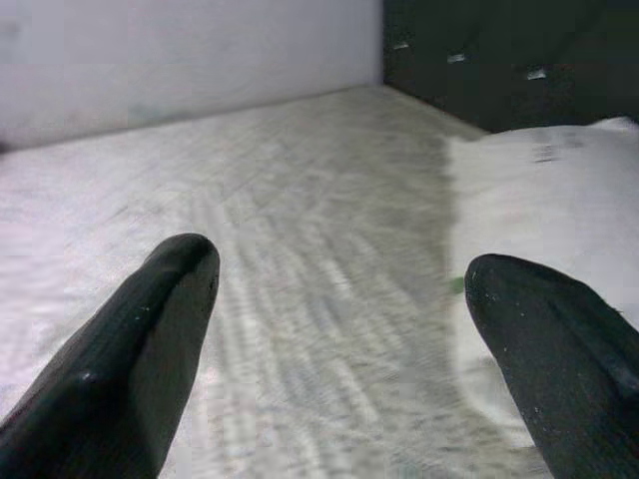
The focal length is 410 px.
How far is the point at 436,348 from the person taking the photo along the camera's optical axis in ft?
1.691

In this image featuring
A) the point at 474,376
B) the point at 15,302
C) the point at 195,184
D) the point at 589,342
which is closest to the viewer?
the point at 589,342

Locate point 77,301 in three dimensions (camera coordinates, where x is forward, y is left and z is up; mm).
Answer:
(639, 386, -98)

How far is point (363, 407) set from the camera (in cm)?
45.7

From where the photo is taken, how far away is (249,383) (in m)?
0.493

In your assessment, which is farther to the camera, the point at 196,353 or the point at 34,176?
the point at 34,176

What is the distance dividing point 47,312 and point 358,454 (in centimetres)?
51.7

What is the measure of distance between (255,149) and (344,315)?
2.083 ft

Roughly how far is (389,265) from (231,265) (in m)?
0.261

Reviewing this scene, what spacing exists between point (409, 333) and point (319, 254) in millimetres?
216

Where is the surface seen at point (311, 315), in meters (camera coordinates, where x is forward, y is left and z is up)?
(0.576, 0.016, -0.108)

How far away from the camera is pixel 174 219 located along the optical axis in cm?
81.1

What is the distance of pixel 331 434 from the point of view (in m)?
0.435

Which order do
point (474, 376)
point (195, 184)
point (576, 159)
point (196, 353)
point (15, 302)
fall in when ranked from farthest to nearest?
point (195, 184)
point (15, 302)
point (576, 159)
point (474, 376)
point (196, 353)

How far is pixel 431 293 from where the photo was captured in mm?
597

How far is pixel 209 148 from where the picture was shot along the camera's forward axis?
1.090m

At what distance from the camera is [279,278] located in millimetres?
645

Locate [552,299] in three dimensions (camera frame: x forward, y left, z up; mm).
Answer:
(73, -42, -11)

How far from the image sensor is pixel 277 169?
0.958 meters

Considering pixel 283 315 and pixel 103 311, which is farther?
pixel 283 315

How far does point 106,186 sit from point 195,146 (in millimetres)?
256

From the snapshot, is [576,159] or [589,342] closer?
[589,342]

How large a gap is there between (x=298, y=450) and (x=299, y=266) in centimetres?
29.9
